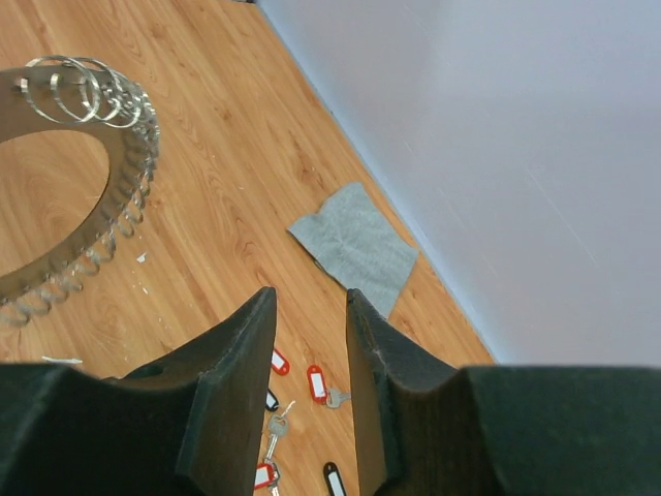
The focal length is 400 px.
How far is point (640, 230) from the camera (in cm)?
56.0
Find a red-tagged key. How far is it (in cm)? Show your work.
Position in the image: (315, 376)
Opposite edges: (313, 365), (321, 402)
Apparent size = sqrt((321 - 313)**2 + (402 - 365)**2) = 38 px
Actual size ~ 4.8 cm
Distance from the camera = focal length * actual size / apparent size = 400 * 4.8 / 38 = 50.5 cm
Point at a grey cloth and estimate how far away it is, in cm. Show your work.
Position in the image: (349, 238)
Opposite edges: (323, 205), (399, 292)
Apparent size = sqrt((399 - 323)**2 + (292 - 205)**2) = 116 px
Actual size ~ 19.3 cm
Distance from the camera = focal length * actual size / apparent size = 400 * 19.3 / 116 = 66.6 cm
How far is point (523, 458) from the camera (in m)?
0.029
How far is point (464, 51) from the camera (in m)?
0.645
